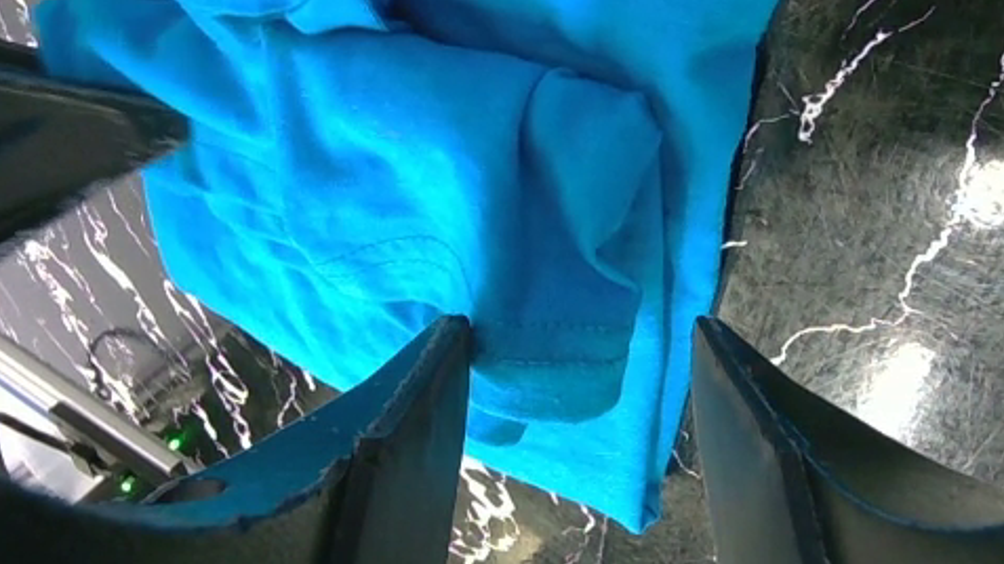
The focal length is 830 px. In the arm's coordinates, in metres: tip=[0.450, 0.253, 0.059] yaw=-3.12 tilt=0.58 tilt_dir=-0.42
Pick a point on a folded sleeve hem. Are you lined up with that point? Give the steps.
Folded sleeve hem: pixel (575, 320)
Where the gripper would land: (613, 289)
Offset right in the image ≈ -0.004 m
Offset up in the image ≈ -0.005 m
Image right, in the arm's axes = (cos(yaw), sin(yaw)) = (cos(-3.12), sin(-3.12)) = (-1.000, -0.022)
Image up, in the arm's axes = (-sin(yaw), cos(yaw)) = (0.022, -1.000)
Move = offset right × image right + offset up × image up = -0.004 × (-1.000, -0.022) + (-0.005) × (0.022, -1.000) = (0.004, 0.005) m
Goal = tip + move = (0.450, 0.253) + (0.004, 0.005) = (0.454, 0.258) m
Length of the move = √(0.004² + 0.005²) = 0.006 m
Lined up (within 0.02 m)? 0.006 < 0.02, so yes
